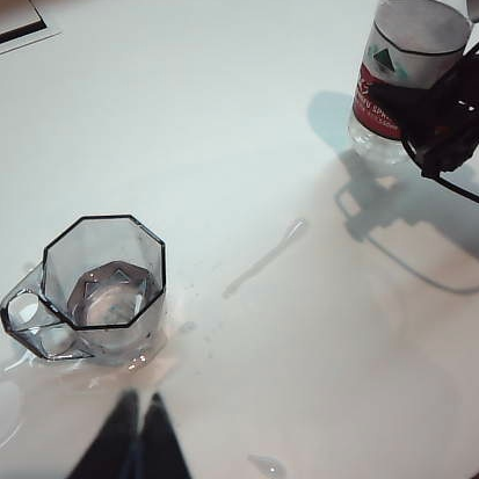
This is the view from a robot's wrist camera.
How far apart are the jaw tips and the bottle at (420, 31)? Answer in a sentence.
The Euclidean distance from the gripper fingertips to the bottle at (420, 31) is 34.4 cm.
